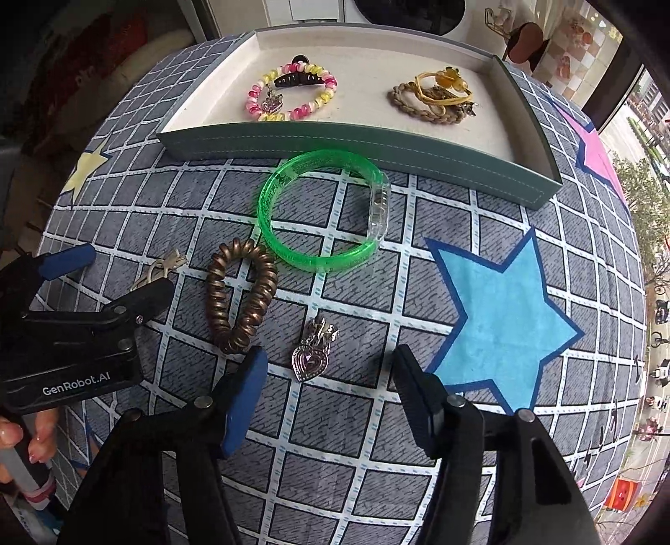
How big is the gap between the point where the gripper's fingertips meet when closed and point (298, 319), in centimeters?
2.6

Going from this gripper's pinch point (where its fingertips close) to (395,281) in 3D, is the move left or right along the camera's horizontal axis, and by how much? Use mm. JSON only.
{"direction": "right", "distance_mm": 35}

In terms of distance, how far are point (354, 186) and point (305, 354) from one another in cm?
10.2

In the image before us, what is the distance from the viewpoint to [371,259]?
0.451 ft

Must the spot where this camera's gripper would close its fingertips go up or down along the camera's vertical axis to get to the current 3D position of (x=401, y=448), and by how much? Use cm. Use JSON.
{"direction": "down", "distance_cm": 4.8}

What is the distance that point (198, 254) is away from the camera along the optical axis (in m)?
0.146

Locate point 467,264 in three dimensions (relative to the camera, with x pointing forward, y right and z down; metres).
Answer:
(0.133, 0.080, -0.013)

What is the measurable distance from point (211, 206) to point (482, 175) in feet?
0.579

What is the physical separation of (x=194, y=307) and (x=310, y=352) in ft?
0.243

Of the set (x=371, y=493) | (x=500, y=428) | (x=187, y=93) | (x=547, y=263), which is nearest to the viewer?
(x=500, y=428)

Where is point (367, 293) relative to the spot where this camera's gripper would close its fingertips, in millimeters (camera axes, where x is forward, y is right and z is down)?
(4, 20, -33)

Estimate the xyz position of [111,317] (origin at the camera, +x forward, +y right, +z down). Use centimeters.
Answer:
(8.6, -9.8, 1.4)

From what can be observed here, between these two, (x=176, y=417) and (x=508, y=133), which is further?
(x=508, y=133)

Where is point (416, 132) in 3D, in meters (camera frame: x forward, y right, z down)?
(0.155, 0.065, -0.112)

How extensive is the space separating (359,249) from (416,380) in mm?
67

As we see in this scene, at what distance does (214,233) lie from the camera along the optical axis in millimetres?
148

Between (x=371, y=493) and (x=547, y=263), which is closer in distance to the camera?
(x=371, y=493)

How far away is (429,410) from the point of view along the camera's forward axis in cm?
7.0

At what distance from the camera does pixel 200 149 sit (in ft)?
0.504

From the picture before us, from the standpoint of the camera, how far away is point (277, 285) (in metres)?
0.138

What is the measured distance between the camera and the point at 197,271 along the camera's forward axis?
143 mm

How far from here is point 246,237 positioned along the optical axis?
146 millimetres

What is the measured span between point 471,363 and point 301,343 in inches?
3.62

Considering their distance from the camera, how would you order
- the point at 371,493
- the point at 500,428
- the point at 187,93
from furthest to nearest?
the point at 187,93, the point at 371,493, the point at 500,428

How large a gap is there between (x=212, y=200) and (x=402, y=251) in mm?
126

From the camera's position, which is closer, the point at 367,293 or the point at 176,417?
the point at 176,417

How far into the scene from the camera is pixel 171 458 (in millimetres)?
115
